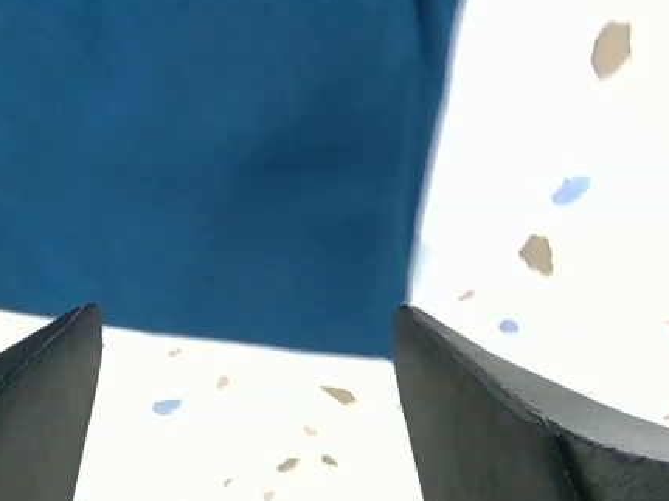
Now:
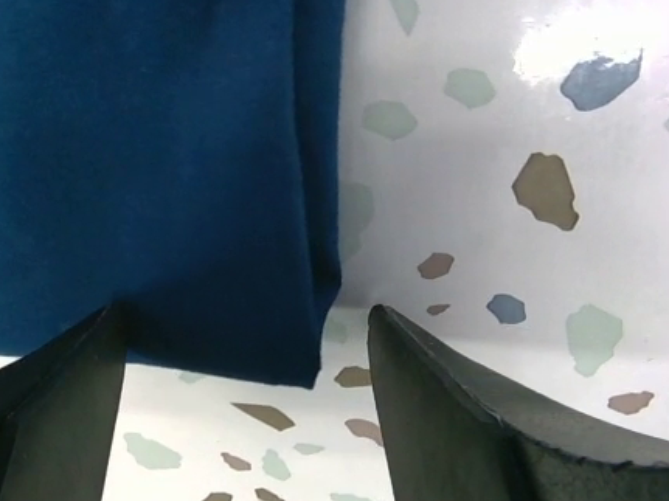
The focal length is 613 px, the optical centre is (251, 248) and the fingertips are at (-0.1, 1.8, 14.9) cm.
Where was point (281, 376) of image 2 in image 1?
[353, 347]
